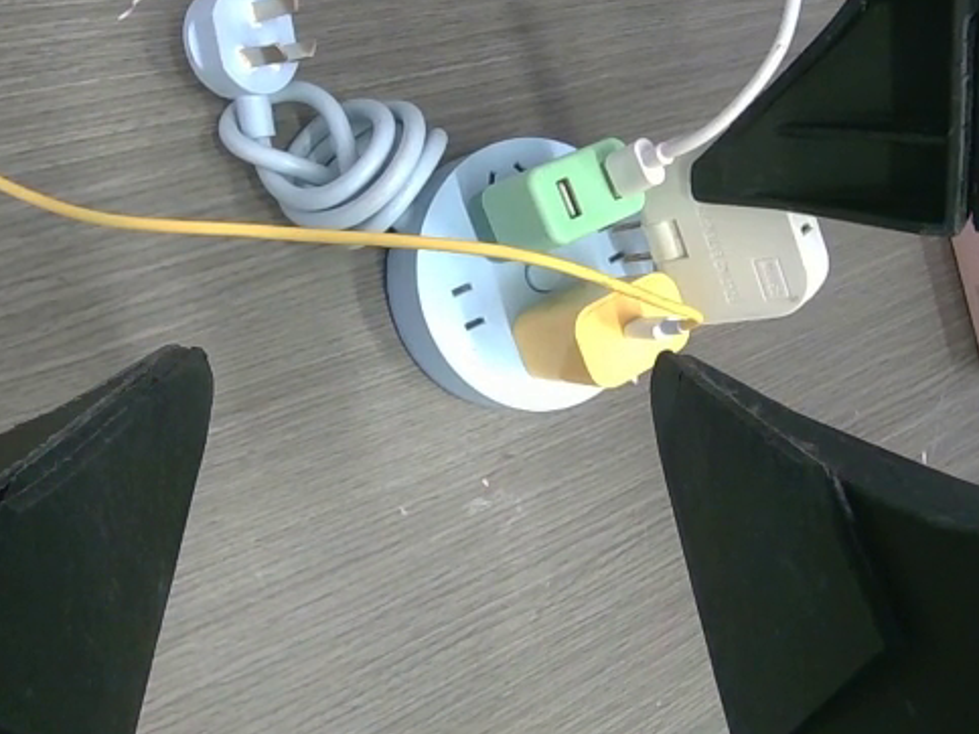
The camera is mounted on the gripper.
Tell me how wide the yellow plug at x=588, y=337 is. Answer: 1.1 inches
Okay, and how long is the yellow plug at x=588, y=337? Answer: 2.2 inches
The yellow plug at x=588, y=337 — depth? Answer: 9.7 inches
